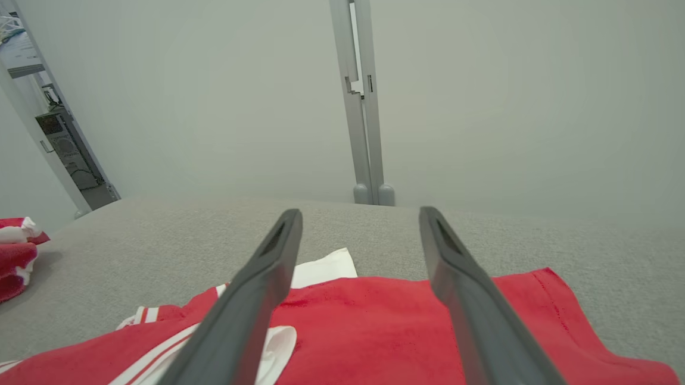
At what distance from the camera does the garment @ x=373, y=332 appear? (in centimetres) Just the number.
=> 20.1
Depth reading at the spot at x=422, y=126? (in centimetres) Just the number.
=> 63.6
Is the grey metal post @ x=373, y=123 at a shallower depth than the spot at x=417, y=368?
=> no
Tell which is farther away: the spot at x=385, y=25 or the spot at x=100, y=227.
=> spot at x=385, y=25
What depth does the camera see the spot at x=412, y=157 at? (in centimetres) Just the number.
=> 67.9
